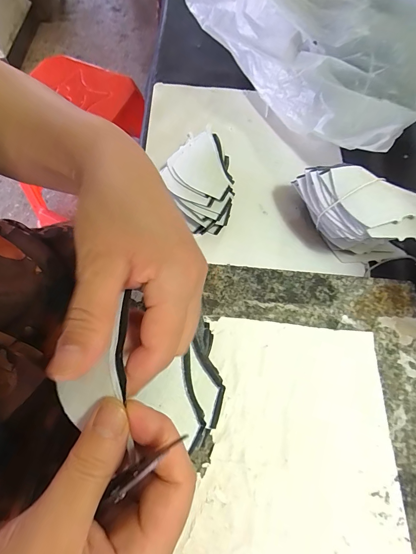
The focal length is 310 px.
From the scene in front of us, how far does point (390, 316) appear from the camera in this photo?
318 mm

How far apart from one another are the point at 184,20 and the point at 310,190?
42.5 cm

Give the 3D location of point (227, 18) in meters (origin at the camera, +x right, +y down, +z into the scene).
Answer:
(0.027, -0.398, 0.464)

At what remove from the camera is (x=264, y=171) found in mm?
409

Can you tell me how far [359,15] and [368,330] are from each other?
377 millimetres

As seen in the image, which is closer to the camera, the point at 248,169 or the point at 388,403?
the point at 388,403

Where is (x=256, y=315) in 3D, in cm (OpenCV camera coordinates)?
(4.3, 3.5, 30.8)

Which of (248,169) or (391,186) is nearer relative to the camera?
(391,186)

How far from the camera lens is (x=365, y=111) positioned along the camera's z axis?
36.3 cm

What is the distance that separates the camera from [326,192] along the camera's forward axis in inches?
12.66

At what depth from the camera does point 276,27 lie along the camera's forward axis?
0.424 m

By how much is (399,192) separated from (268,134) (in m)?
0.193

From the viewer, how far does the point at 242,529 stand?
0.251 meters

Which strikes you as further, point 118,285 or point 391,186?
point 391,186

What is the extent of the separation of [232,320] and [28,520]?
0.209m

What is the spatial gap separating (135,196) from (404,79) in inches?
14.42

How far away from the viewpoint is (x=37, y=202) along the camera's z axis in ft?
3.211

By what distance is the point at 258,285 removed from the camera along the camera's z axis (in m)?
0.318

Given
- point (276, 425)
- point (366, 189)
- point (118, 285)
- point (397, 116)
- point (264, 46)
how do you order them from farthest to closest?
point (264, 46) > point (397, 116) > point (366, 189) > point (276, 425) > point (118, 285)

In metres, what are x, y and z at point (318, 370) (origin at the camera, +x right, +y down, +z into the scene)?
(0.095, 0.081, 0.295)

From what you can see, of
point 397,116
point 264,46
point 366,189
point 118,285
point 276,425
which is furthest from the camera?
point 264,46

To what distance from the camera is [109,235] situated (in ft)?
0.510

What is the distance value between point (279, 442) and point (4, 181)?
136.7 centimetres
